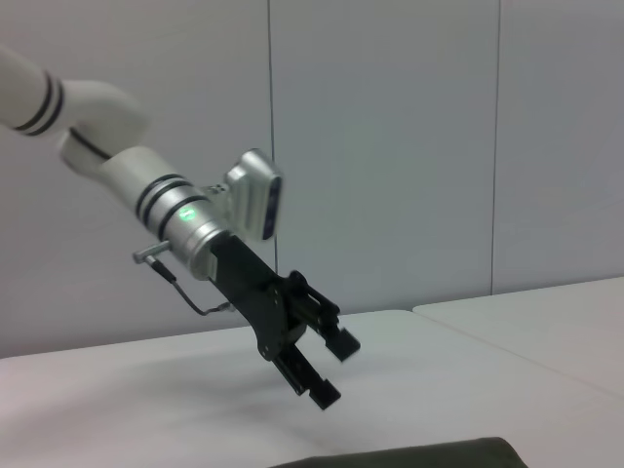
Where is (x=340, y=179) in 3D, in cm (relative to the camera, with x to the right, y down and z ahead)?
(3.5, -8.5, 89.4)

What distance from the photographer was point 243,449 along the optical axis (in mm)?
482

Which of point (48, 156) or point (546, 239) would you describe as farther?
point (546, 239)

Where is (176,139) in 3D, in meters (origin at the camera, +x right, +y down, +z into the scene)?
(-0.188, -0.128, 0.794)

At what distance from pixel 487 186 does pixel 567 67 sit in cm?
25.2

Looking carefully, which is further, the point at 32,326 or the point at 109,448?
the point at 32,326

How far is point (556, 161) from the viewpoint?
3.421ft

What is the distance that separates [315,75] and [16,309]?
1.665ft

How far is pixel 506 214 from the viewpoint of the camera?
3.351ft

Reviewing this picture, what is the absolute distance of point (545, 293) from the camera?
101.9 cm

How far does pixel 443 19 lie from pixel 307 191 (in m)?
0.343

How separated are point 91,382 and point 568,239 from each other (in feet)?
2.751

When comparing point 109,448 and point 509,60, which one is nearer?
point 109,448

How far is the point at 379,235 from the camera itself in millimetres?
934

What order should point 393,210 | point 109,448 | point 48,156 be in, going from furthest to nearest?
point 393,210, point 48,156, point 109,448

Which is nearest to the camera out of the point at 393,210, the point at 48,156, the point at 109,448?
the point at 109,448

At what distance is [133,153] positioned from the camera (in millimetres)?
537

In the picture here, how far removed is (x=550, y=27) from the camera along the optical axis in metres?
0.998

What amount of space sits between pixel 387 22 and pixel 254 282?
56.0 cm

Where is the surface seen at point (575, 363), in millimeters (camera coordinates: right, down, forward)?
(292, 145, 676)

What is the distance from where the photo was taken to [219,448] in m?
0.487

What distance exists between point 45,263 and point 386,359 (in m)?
0.445

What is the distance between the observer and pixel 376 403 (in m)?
0.571
